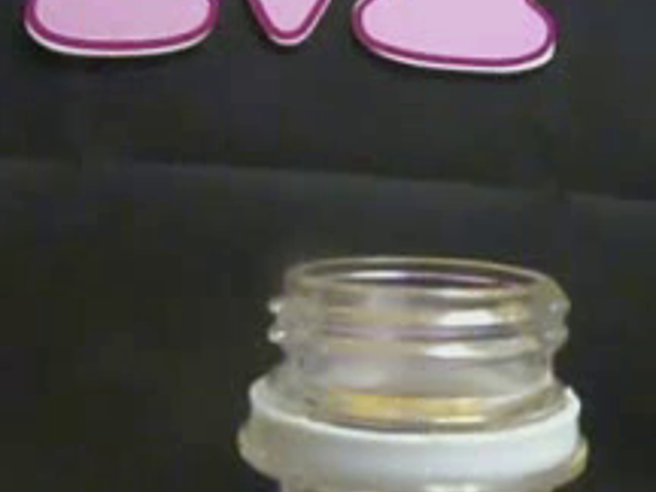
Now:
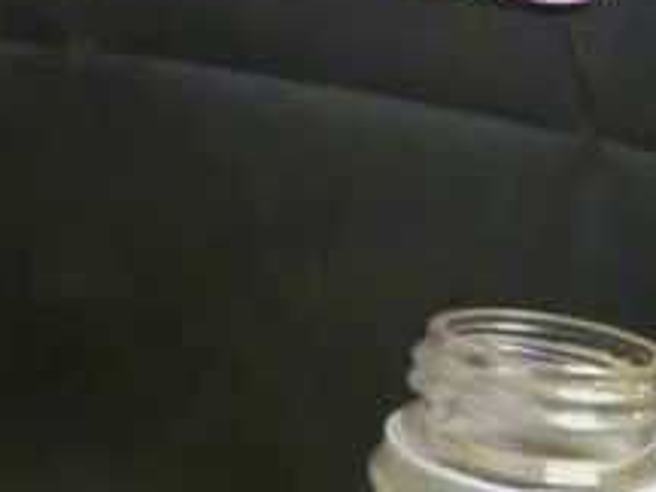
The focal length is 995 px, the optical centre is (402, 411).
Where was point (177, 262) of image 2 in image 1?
[201, 341]
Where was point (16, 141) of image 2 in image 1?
[47, 246]
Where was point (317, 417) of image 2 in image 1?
hidden
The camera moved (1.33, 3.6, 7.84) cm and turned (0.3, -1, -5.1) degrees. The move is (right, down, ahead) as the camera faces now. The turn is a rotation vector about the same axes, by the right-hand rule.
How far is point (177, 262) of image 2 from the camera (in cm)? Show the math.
Match in image 1: (201, 341)
Lens distortion: too large to triangulate
Depth by eye ≈ 52.3 cm
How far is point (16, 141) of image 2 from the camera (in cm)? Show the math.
Match in image 1: (47, 246)
Lens distortion: too large to triangulate
Depth by eye ≈ 46.9 cm
